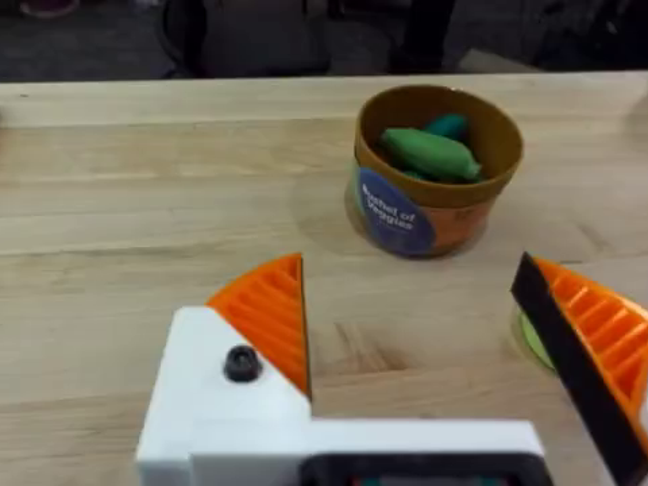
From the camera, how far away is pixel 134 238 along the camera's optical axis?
37.9 centimetres

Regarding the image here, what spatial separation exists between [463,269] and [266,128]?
208mm

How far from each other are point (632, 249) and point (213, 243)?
38.4 cm

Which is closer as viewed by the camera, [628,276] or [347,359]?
[347,359]

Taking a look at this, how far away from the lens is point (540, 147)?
1.562 ft

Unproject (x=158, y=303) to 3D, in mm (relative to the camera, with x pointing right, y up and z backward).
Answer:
(-128, -46, -373)

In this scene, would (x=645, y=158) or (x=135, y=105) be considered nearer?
(x=135, y=105)

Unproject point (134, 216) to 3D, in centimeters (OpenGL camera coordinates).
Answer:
(-15.1, 2.1, -38.3)

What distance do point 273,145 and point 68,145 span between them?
0.541 feet

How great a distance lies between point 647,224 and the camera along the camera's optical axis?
0.483 metres

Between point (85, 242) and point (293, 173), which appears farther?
point (293, 173)

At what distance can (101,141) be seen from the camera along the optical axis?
38.9 centimetres

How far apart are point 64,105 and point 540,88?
43.3cm

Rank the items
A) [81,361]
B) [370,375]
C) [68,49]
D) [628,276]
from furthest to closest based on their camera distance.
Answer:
[68,49] → [628,276] → [370,375] → [81,361]

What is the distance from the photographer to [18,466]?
13.06 inches

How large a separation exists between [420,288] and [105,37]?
81.98 inches

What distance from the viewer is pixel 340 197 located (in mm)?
424

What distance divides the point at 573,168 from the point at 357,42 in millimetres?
1813

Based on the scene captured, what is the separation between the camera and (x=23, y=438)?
33.6 cm

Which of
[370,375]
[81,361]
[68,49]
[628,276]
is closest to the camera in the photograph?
[81,361]

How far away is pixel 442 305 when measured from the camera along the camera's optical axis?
1.382 feet

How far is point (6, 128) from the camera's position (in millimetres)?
376

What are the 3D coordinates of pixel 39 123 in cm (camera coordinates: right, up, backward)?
(-22.6, 9.5, -38.1)
